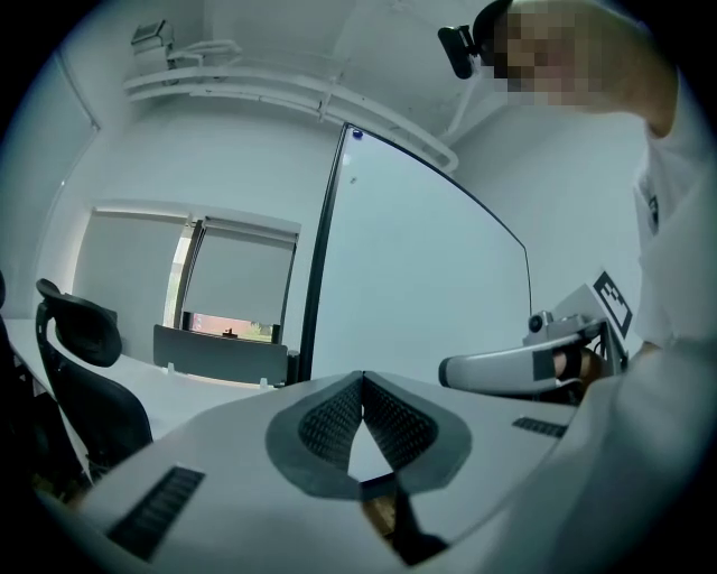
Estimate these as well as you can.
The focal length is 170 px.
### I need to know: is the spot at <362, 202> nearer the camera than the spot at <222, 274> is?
yes

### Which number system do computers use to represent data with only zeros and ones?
The binary system.

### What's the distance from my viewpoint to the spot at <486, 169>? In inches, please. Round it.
49 in

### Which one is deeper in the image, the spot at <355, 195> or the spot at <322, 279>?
the spot at <355, 195>

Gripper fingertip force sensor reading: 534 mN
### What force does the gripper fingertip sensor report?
The gripper fingertip sensor reports a force of 534 mN.

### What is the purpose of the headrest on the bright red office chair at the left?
The chair is black, not red.

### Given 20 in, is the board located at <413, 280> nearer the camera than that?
yes

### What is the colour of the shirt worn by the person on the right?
The person's shirt is white.

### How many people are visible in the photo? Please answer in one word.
One

